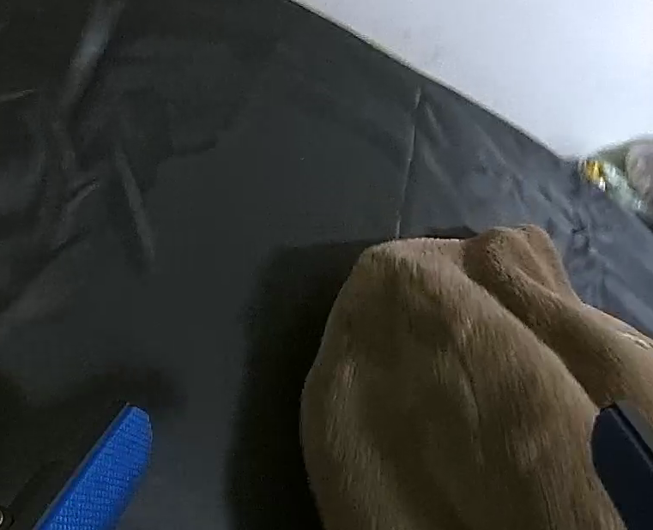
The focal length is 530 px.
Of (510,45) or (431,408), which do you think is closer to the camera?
(431,408)

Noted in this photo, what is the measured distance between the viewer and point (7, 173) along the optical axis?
0.172 metres

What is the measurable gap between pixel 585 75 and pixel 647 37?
0.814 ft

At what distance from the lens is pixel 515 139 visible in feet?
1.204

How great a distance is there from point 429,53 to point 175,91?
146.9 centimetres

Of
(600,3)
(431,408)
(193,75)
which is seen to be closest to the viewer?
(431,408)

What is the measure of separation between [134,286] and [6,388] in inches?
2.35

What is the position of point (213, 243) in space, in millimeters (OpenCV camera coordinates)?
(-45, -8, 205)

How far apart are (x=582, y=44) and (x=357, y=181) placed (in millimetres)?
1487

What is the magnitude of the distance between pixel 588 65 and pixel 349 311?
5.273 ft

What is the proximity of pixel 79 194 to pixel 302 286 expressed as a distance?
97mm

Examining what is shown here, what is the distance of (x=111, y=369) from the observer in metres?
0.164

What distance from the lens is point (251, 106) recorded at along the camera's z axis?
249 millimetres

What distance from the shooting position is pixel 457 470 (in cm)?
14.5

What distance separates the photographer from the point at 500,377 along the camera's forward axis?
150 mm

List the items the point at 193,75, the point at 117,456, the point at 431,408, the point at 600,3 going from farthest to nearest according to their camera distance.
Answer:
the point at 600,3 → the point at 193,75 → the point at 431,408 → the point at 117,456

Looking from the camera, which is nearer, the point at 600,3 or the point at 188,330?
the point at 188,330

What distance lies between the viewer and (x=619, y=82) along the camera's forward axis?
1438 millimetres

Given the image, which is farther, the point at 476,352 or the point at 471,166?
the point at 471,166

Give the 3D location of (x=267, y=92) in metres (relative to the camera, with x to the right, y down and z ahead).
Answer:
(-0.031, -0.088, 0.259)

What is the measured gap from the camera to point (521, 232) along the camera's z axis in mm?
247

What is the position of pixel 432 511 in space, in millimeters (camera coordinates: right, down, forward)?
(30, 75, 144)

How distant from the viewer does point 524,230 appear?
25.0 cm
